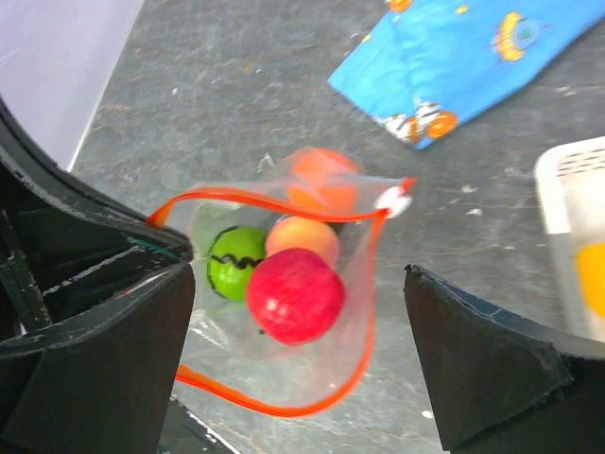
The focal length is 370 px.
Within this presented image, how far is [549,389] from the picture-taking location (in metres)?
0.062

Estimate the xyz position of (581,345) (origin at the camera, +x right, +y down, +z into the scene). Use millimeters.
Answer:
(54, 23, 71)

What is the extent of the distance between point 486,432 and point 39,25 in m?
0.742

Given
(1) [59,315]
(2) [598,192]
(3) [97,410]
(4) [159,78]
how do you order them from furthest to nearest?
(4) [159,78] → (2) [598,192] → (1) [59,315] → (3) [97,410]

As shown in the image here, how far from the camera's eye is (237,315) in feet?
1.475

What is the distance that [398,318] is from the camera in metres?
0.377

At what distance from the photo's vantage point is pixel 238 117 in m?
0.497

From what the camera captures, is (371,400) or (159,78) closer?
(371,400)

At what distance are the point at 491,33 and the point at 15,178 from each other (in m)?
0.424

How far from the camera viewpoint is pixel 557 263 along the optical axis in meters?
0.263

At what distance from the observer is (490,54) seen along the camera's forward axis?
371mm

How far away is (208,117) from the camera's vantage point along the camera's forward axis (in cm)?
51.8

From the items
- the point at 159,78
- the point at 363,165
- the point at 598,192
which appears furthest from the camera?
the point at 159,78

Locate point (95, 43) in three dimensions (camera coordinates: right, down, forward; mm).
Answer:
(-359, -318, 631)

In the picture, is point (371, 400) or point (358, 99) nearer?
point (371, 400)

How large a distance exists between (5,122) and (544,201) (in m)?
0.321

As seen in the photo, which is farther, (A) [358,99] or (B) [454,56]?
(A) [358,99]

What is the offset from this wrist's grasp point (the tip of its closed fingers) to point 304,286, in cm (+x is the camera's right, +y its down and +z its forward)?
(0.4, 2.7, 12.8)

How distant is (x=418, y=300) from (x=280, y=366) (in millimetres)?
322

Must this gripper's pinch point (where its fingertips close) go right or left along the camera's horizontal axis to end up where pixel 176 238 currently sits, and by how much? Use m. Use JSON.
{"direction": "left", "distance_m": 0.068}

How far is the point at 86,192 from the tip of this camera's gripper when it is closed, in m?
0.110

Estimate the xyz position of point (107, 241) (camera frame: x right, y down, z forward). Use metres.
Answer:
(-0.095, 0.007, 0.178)

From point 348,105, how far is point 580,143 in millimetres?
240

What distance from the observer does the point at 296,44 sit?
48.0 centimetres

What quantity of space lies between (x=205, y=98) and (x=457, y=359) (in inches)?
20.20

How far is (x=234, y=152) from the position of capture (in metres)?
0.490

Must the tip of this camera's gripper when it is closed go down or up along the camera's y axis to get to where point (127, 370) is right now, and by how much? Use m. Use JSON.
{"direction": "down", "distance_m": 0.019}
